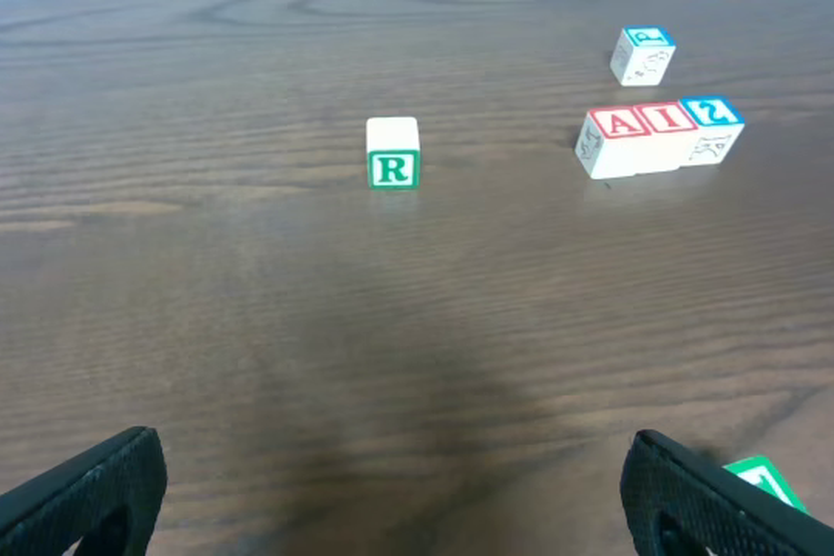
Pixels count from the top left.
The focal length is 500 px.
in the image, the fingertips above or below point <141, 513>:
above
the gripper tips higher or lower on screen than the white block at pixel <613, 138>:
lower
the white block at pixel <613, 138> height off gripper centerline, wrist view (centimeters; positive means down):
-1.8
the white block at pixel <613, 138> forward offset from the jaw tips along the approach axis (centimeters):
22.4
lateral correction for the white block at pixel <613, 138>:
right
